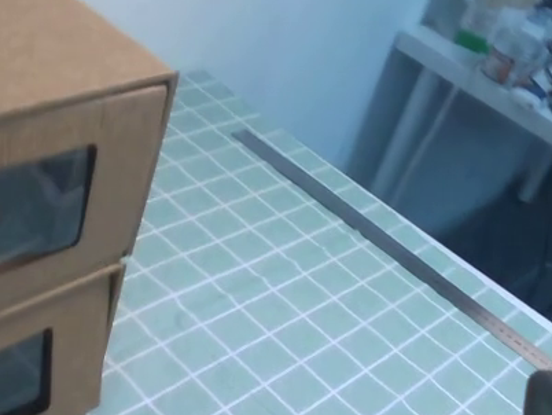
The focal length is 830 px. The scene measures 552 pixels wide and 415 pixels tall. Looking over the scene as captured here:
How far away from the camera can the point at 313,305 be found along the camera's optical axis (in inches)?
30.54

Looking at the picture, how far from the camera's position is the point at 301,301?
774 millimetres

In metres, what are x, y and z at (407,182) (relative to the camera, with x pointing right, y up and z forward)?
(0.264, 0.051, 1.686)

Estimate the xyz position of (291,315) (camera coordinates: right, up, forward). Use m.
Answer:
(0.014, -0.098, 0.755)

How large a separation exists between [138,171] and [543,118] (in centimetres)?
96.9

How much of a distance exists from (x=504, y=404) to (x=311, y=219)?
0.276m

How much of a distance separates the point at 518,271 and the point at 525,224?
0.231 metres

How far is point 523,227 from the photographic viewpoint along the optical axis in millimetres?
2372

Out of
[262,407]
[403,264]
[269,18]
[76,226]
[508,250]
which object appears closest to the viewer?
[76,226]

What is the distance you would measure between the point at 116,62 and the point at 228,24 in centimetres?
69.2

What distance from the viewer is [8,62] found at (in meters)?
0.384

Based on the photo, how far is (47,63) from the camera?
392 mm

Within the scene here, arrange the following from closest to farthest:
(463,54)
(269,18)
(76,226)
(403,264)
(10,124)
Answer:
1. (10,124)
2. (76,226)
3. (403,264)
4. (269,18)
5. (463,54)

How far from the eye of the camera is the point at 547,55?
1.370 metres

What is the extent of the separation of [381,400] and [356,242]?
0.216 meters

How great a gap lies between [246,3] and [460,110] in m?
0.699

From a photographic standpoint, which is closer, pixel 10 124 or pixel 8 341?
pixel 10 124

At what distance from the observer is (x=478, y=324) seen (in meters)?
0.819

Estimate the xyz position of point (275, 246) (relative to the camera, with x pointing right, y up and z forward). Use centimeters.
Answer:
(-0.1, -3.9, 83.0)

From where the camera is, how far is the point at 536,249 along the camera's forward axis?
7.536 ft

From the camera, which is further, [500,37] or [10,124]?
[500,37]

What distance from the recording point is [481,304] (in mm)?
849

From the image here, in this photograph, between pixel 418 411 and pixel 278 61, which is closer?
pixel 418 411
